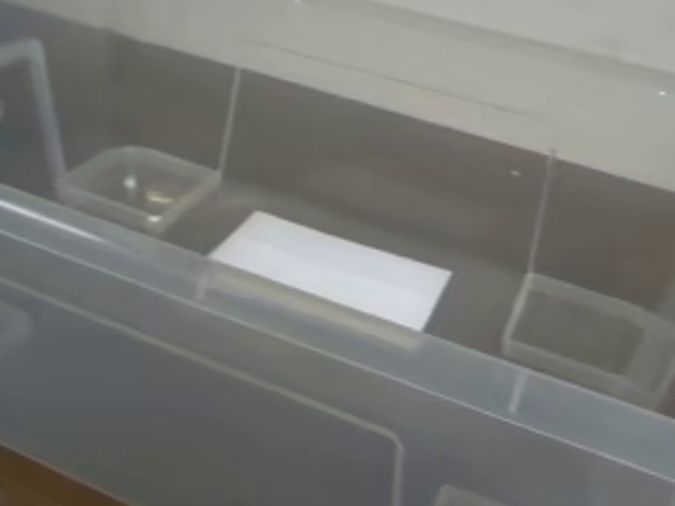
(1) How far does the spot at pixel (x=518, y=194) lie from the point of view of this shot?
Solution: About 44.6 centimetres.
(2) How far does the spot at pixel (x=417, y=272) lie from the point of view of this shot?
Solution: About 44.8 centimetres.
(3) How far does the spot at pixel (x=81, y=451) lie from the point of view of this shot?
Solution: About 29.3 centimetres.
(4) How far does the spot at pixel (x=25, y=78) lie from the point of view of this shot?
Solution: About 42.1 centimetres.
(5) How far does the spot at pixel (x=252, y=236) lie from the point of view of this shot?
Solution: About 45.9 centimetres.
